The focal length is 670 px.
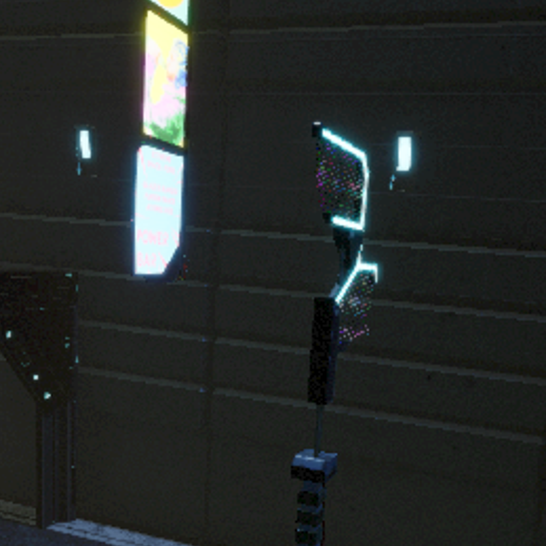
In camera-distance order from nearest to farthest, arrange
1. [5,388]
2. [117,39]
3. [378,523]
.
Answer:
[378,523] < [117,39] < [5,388]

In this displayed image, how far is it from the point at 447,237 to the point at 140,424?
6785mm

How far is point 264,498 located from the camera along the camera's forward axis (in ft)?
39.2

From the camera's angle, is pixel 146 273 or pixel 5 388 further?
pixel 5 388

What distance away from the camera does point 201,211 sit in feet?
41.1

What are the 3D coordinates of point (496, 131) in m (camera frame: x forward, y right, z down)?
(10.45, 3.40, -2.04)

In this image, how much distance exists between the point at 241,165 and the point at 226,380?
3.72 meters

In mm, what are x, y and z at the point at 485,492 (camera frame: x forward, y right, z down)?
(10304, 3486, 3592)

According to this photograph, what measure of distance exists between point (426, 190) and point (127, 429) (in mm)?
7209

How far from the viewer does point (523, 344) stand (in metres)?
9.96

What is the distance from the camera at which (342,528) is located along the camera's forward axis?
1131 centimetres

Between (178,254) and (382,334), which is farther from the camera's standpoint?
(178,254)

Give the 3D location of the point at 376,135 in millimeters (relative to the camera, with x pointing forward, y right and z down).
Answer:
(11223, 1692, -2070)

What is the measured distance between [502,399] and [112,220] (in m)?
7.97

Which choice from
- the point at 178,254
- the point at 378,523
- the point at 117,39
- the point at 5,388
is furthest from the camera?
the point at 5,388

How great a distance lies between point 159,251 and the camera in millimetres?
11538

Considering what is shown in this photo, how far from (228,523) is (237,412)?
2.26 metres

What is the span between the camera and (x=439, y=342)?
34.4 feet

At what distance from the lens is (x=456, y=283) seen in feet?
34.2

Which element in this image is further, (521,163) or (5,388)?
(5,388)

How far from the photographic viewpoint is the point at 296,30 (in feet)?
38.1

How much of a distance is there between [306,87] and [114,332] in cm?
557

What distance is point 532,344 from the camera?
9908mm
